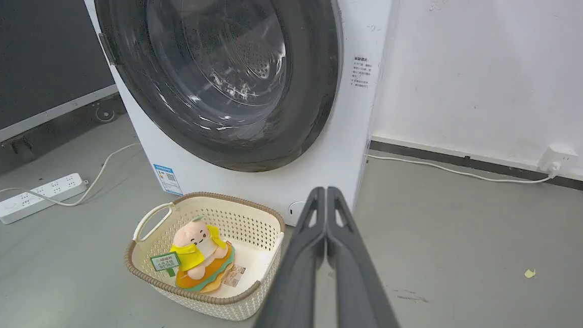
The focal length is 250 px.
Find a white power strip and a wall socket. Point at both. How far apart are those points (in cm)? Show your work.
White power strip: pixel (52, 191), depth ≈ 78.9 cm
Wall socket: pixel (562, 155), depth ≈ 85.6 cm
Gap in the image plane ≈ 177.1 cm
Depth gap = 85.6 - 78.9 = 6.7 cm
Distance = √(gap in the image plane² + depth gap²) = √(177.1² + 6.7²) = 177.2 cm
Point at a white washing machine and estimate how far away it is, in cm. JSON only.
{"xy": [245, 75], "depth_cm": 53.4}
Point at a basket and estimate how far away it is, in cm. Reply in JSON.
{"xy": [250, 223], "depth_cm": 64.0}
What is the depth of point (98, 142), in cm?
107.9
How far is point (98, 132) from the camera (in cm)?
114.9
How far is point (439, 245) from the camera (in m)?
0.724
